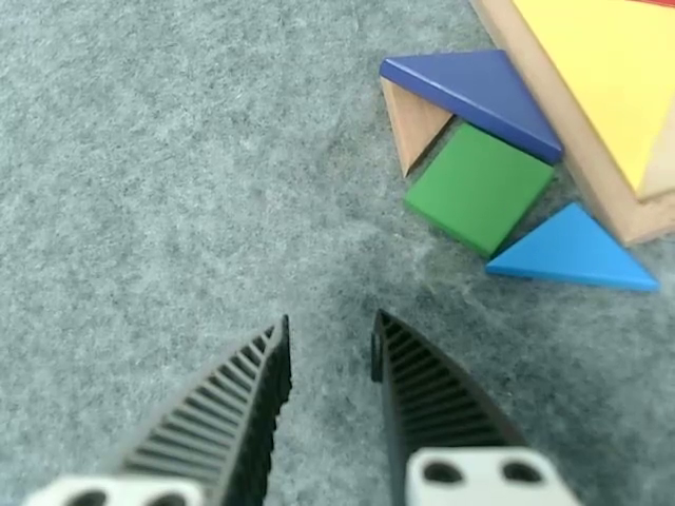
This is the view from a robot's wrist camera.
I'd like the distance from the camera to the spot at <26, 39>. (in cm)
22 cm, roughly.

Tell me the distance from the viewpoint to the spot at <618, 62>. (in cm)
It's 15 cm away.

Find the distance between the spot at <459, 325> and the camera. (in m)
Depth: 0.15 m.

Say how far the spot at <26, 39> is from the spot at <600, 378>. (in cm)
27 cm or so.

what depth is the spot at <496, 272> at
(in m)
About 0.14 m.

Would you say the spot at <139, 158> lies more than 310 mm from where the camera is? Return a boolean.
false

